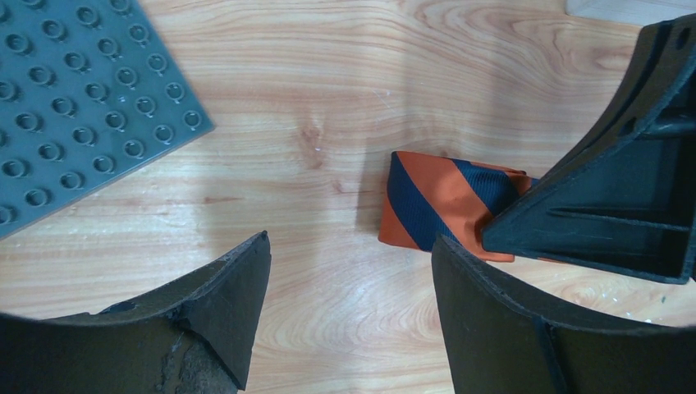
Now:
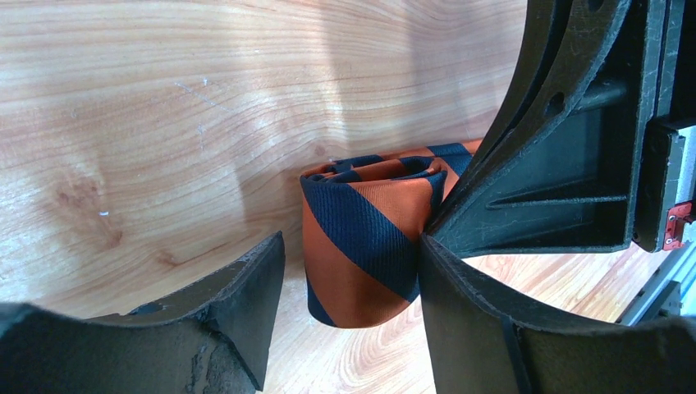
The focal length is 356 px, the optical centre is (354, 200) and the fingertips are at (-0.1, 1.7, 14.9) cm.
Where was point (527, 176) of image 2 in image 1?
[593, 191]
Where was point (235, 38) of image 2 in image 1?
[411, 74]
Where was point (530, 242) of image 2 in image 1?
[584, 256]
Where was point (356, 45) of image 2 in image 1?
[486, 93]
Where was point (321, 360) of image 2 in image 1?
[405, 301]
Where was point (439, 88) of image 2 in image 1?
[545, 136]
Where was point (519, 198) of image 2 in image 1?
[581, 209]
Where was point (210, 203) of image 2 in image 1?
[371, 163]
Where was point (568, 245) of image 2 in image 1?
[620, 266]
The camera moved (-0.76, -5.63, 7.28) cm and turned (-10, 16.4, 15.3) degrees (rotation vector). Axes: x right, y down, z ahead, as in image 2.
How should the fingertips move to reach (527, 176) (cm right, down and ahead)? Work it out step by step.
In image 1: (593, 191)
Lens distortion: small
With the camera's turn undone = (593, 191) rotated by (10, -16.4, -15.3) degrees = (455, 89)
Disparity in y = 89 − 176 = -87 px
Pixels from centre = 89 − 200 = -111 px
Depth = (focal length × move down − pixels from centre × move ahead) / disparity = (356 × (-5.63) − (-111) × 7.28) / (-87) = (-2004.28 − (-808.08)) / (-87) = -1196.2 / (-87) = 13.7 cm
Right of the camera = (x − centre x) × depth / focal length = (527 − 354) × 13.7 / 356 = 6.7 cm
Down from the camera = (y − centre y) × depth / focal length = (176 − 200) × 13.7 / 356 = -0.9 cm
Offset = (right, down, depth) − fingertips = (6.7, -0.9, 13.7) − (-0.1, 1.7, 14.9) = (6.8, -2.6, -1.2) cm
Between the fingers? no
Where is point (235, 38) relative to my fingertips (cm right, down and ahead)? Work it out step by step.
In image 1: (411, 74)
Lens distortion: small
With the camera's turn undone = (411, 74) rotated by (10, -16.4, -15.3) degrees = (262, 0)
Disparity in y = 0 − 38 = -38 px
Pixels from centre = 0 − 200 = -200 px
Depth = (focal length × move down − pixels from centre × move ahead) / disparity = (356 × (-5.63) − (-200) × 7.28) / (-38) = (-2004.28 − (-1456)) / (-38) = -548.28 / (-38) = 14.4 cm
Right of the camera = (x − centre x) × depth / focal length = (235 − 354) × 14.4 / 356 = -4.8 cm
Down from the camera = (y − centre y) × depth / focal length = (38 − 200) × 14.4 / 356 = -6.6 cm
Offset = (right, down, depth) − fingertips = (-4.8, -6.6, 14.4) − (-0.1, 1.7, 14.9) = (-4.7, -8.3, -0.5) cm
Between the fingers? no
